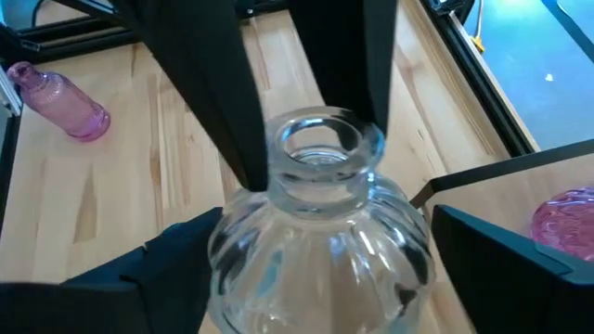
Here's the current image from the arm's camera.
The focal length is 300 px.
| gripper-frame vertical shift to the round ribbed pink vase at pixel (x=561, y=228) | down 0.06m |
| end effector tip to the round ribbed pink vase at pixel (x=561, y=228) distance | 0.19m |
